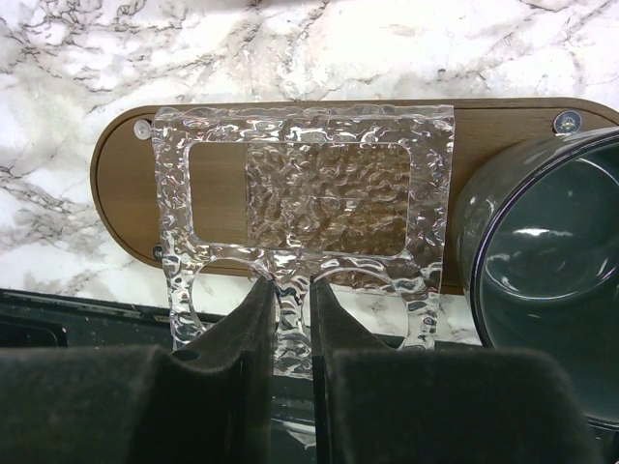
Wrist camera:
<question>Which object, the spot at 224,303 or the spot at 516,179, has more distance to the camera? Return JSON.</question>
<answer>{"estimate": "spot at 224,303"}</answer>
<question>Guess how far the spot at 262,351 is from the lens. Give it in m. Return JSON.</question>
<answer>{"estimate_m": 0.087}</answer>
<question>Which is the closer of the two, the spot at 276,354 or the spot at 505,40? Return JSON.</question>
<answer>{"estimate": "spot at 276,354"}</answer>
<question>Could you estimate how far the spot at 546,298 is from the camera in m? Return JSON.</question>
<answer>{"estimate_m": 0.182}</answer>
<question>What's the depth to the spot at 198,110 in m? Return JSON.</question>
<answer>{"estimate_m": 0.130}</answer>
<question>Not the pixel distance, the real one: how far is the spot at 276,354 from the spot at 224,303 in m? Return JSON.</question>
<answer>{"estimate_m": 0.142}</answer>
